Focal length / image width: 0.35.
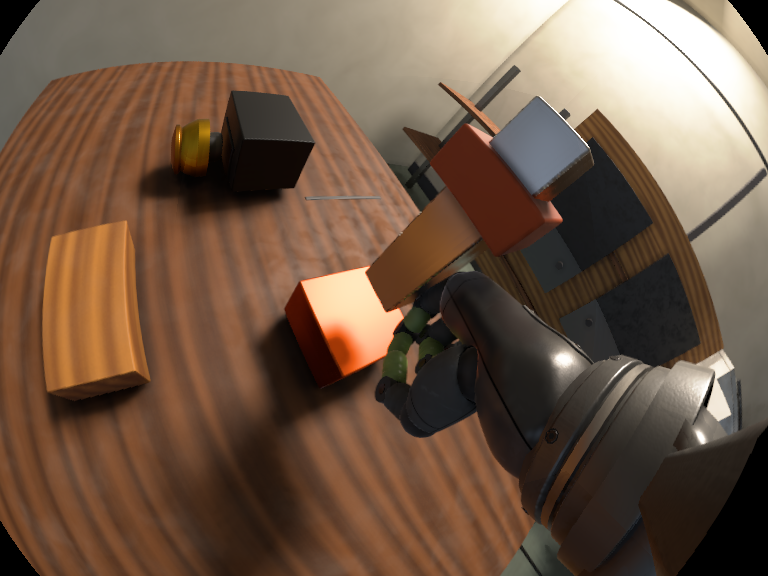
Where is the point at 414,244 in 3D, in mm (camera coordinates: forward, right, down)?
(157, 18, -26)

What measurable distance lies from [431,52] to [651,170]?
1678 millimetres

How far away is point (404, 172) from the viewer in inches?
94.85

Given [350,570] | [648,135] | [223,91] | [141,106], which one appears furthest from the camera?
[648,135]

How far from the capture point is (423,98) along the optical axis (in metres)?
1.713

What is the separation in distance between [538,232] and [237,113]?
0.327 m

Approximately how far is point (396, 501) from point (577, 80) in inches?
95.69

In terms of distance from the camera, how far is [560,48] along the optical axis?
3.796ft

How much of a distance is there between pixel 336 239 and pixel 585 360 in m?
0.330

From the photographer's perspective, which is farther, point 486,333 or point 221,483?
point 221,483

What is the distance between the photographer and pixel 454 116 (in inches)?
79.81

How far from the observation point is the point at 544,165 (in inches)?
3.65

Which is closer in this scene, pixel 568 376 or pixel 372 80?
pixel 568 376

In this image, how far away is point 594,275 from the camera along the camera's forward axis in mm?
1212

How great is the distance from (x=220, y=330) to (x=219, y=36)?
141.6 cm

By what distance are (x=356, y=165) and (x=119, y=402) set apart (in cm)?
50.4

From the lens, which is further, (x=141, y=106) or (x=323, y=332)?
(x=141, y=106)

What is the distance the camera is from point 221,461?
0.167m

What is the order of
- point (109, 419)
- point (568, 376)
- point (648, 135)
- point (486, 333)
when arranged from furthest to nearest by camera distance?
point (648, 135) > point (109, 419) > point (486, 333) > point (568, 376)

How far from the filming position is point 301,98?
1.680 ft

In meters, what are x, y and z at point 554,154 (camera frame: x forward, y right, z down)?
(0.088, 0.071, -0.056)

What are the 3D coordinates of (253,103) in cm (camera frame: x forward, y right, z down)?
(26.1, -16.7, -23.6)

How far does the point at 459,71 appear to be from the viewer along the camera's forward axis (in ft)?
5.051
